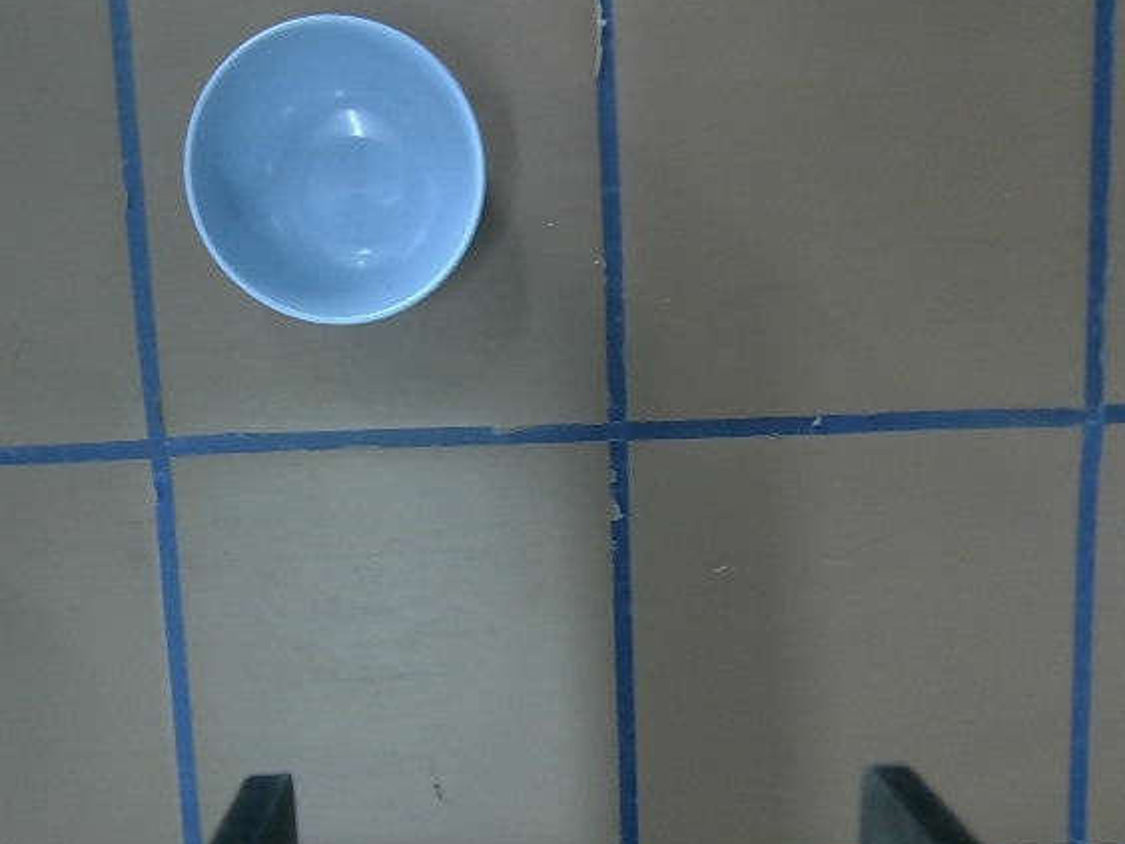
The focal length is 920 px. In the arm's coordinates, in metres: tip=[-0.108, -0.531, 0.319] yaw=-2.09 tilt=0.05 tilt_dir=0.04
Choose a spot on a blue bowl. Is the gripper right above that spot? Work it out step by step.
Blue bowl: pixel (332, 146)
Spot straight below the gripper: (544, 522)
Gap right in the image: about -0.102 m
Gap up in the image: about 0.191 m
Image right, in the arm's axes = (cos(yaw), sin(yaw)) = (cos(-2.09), sin(-2.09)) = (-0.496, -0.868)
Image up, in the arm's axes = (-sin(yaw), cos(yaw)) = (0.868, -0.496)
Move = gap right * image right + gap up * image up = -0.102 * (-0.496, -0.868) + 0.191 * (0.868, -0.496) = (0.216, -0.006) m
Goal = tip + move = (-0.108, -0.531) + (0.216, -0.006) = (0.108, -0.537) m
Distance to move = sqrt(0.216^2 + (-0.006)^2) = 0.216 m
Lined up (within 0.02 m)? 0.216 >= 0.02, so no
